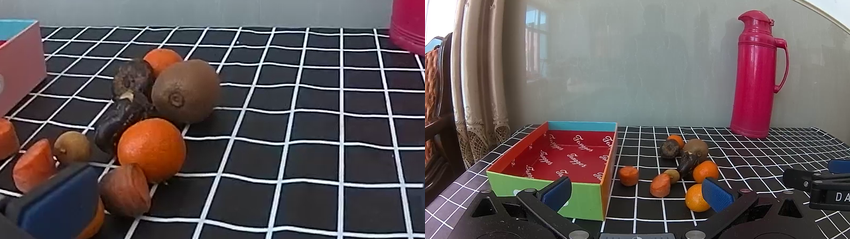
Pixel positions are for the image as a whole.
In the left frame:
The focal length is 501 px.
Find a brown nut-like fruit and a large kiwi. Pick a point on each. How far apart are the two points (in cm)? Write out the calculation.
Brown nut-like fruit: pixel (126, 190), depth ≈ 26.0 cm
Large kiwi: pixel (185, 92), depth ≈ 35.2 cm
Difference in the image plane ≈ 5.1 cm
Depth difference = 35.2 - 26.0 = 9.2 cm
Straight-line distance = √(difference in the image plane² + depth difference²) = √(5.1² + 9.2²) = 10.5 cm
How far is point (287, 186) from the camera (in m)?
0.299
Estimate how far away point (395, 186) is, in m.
0.293
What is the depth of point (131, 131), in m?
0.294
